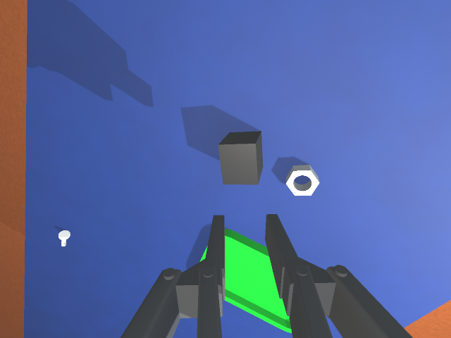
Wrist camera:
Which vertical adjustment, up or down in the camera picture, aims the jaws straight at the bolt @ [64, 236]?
down
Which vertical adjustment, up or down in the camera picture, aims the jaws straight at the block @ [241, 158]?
up
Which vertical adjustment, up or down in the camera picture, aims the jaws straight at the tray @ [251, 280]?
down
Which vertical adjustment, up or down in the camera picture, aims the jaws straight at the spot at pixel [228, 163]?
up
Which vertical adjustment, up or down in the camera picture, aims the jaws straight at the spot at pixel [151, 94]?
up
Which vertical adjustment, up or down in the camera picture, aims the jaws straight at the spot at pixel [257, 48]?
up
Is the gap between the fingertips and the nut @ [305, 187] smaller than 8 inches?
yes
